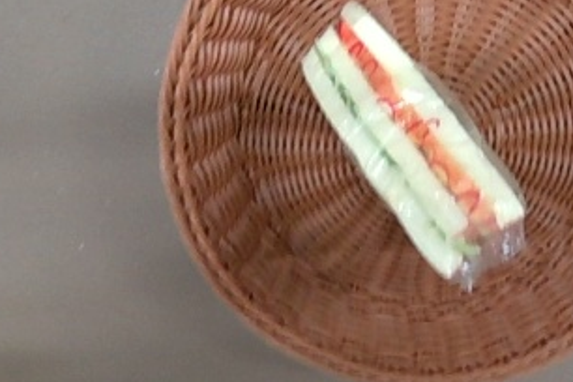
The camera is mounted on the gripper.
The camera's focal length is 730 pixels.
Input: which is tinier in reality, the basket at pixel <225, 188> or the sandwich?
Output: The sandwich.
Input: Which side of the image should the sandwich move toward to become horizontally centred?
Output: Left.
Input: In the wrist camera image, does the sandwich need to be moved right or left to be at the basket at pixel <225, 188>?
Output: Left.
